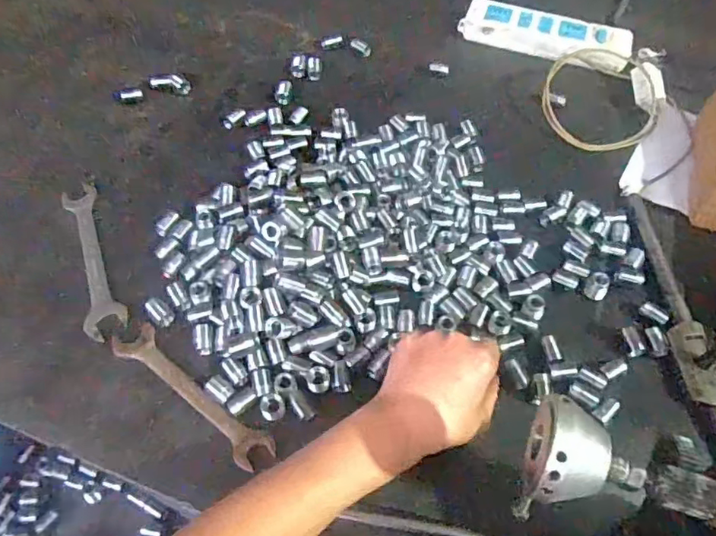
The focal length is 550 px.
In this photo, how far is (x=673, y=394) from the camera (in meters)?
0.466

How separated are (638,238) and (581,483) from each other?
1.196 feet

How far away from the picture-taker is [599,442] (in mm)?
272

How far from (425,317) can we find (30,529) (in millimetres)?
497

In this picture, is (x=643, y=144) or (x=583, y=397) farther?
(x=643, y=144)

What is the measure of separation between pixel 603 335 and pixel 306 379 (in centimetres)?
26.7

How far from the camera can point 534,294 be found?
51.0 cm

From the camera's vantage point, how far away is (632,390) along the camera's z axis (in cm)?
46.6

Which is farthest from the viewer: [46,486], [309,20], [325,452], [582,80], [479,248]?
[309,20]

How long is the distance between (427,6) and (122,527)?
28.98 inches

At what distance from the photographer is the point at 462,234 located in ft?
1.793

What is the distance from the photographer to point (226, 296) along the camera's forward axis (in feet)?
1.586

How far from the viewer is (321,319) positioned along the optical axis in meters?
0.478

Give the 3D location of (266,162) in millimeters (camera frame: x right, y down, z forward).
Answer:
(-99, -114, 594)

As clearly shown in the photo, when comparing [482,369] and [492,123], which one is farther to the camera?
[492,123]

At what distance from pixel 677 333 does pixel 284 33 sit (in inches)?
23.35

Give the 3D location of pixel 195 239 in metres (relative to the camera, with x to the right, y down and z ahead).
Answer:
(-0.157, -0.028, 0.534)

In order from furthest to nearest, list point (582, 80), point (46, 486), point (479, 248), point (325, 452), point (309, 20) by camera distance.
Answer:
point (309, 20)
point (582, 80)
point (46, 486)
point (479, 248)
point (325, 452)

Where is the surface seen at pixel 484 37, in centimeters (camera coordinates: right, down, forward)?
(16.3, -29.6, 70.7)

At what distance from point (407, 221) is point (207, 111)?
29.0 cm

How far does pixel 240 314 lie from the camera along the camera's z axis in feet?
1.560

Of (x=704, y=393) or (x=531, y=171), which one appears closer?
(x=704, y=393)

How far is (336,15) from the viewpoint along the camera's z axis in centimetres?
73.2
